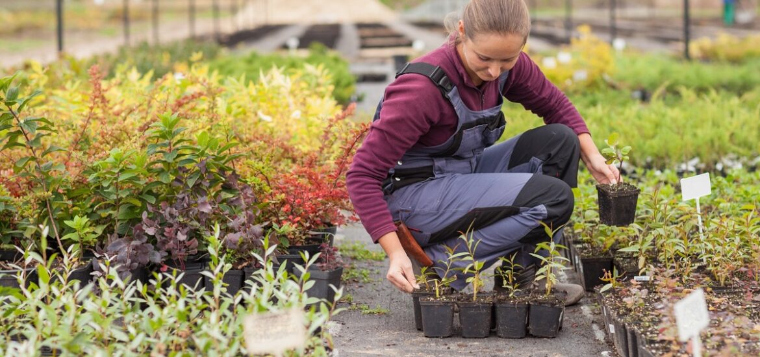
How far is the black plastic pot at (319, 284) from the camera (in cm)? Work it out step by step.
Endpoints: (292, 272), (342, 272)
Physical size ≈ 17.7 cm
Size in pixels = 342 − 292 = 50 px
Focal length ≈ 890 px
Distance = focal length × physical size / size in pixels = 890 × 17.7 / 50 = 315.1 cm
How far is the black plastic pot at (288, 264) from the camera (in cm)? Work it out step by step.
Endpoints: (274, 264), (303, 263)
Physical size ≈ 11.1 cm
Size in pixels = √((303 − 274)² + (264 − 263)²) = 29 px
Distance = focal length × physical size / size in pixels = 890 × 11.1 / 29 = 340.7 cm
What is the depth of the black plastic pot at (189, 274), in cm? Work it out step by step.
Endpoints: (164, 263), (207, 263)
Physical size ≈ 15.8 cm
Size in pixels = 207 − 164 = 43 px
Distance = focal length × physical size / size in pixels = 890 × 15.8 / 43 = 327.0 cm
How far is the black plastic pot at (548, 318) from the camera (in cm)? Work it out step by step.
Endpoints: (528, 320), (563, 320)
Physical size ≈ 11.4 cm
Size in pixels = 563 − 528 = 35 px
Distance = focal length × physical size / size in pixels = 890 × 11.4 / 35 = 289.9 cm
